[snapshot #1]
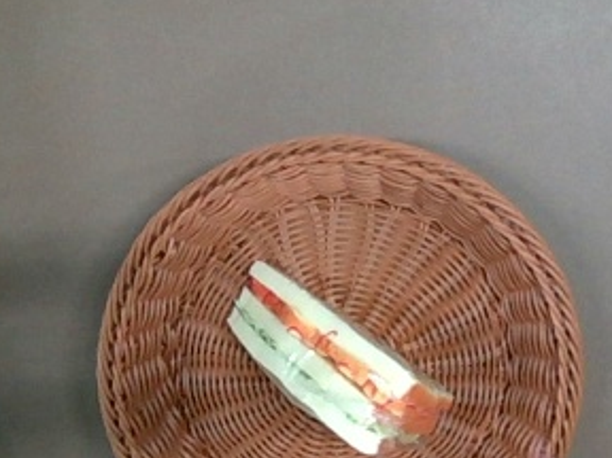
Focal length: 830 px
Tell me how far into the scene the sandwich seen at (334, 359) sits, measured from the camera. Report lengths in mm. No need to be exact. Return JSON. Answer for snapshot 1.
{"result_mm": 451}

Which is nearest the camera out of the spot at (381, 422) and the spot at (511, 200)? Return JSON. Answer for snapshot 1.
{"result": "spot at (381, 422)"}

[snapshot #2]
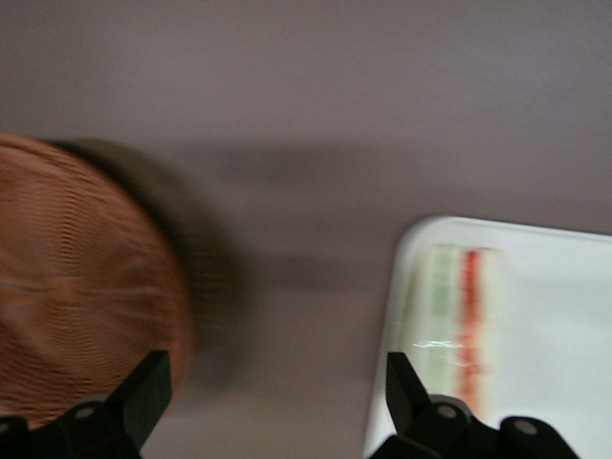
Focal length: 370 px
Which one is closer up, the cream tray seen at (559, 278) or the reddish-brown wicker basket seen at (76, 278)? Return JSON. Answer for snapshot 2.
{"result": "cream tray"}

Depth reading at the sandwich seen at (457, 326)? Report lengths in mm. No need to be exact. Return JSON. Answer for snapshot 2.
{"result_mm": 296}

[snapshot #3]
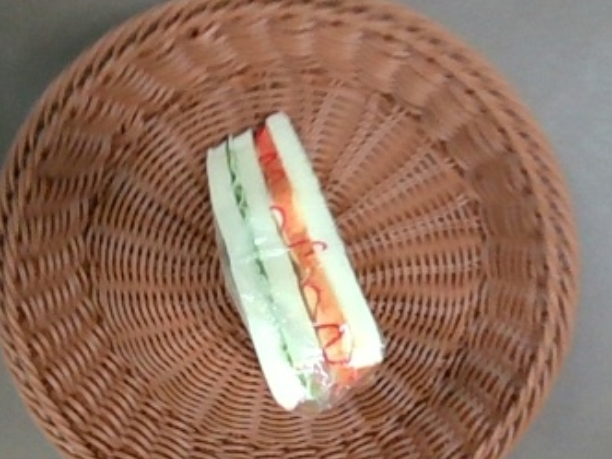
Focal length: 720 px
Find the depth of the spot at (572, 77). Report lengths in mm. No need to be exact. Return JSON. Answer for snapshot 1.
{"result_mm": 512}

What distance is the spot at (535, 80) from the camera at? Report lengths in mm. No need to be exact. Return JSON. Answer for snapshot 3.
{"result_mm": 377}

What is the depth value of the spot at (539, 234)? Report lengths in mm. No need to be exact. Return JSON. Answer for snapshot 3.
{"result_mm": 347}

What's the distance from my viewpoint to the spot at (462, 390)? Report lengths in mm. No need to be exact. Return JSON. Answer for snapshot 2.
{"result_mm": 312}

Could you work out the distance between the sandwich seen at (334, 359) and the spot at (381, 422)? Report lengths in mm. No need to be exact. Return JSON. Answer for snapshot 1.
{"result_mm": 49}

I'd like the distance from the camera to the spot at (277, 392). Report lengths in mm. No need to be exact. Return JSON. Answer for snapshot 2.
{"result_mm": 363}

